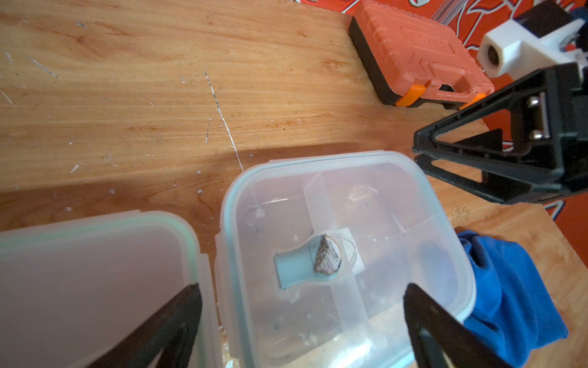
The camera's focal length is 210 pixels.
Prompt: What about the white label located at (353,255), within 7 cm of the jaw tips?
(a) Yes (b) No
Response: (b) No

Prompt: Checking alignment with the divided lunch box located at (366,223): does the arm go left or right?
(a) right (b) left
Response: (a) right

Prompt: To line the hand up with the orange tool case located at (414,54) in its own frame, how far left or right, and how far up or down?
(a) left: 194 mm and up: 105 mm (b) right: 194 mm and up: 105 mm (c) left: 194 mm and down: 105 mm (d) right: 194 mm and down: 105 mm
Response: (b) right: 194 mm and up: 105 mm

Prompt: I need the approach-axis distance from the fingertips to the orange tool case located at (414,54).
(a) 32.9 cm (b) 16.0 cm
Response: (a) 32.9 cm

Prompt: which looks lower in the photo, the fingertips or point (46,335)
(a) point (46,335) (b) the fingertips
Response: (a) point (46,335)

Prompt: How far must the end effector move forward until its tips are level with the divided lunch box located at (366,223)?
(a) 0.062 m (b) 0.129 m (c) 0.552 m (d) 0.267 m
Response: (b) 0.129 m

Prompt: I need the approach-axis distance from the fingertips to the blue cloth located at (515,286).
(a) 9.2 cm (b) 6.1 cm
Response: (a) 9.2 cm

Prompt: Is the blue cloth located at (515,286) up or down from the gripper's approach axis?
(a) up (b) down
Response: (b) down

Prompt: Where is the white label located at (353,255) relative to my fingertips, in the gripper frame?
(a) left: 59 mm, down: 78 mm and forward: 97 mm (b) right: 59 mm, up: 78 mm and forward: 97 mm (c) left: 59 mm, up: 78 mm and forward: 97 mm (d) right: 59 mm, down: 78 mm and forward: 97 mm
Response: (d) right: 59 mm, down: 78 mm and forward: 97 mm

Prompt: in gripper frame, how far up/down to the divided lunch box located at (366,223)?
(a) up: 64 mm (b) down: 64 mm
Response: (b) down: 64 mm

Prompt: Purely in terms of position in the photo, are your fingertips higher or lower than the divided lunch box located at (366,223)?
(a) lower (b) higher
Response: (a) lower

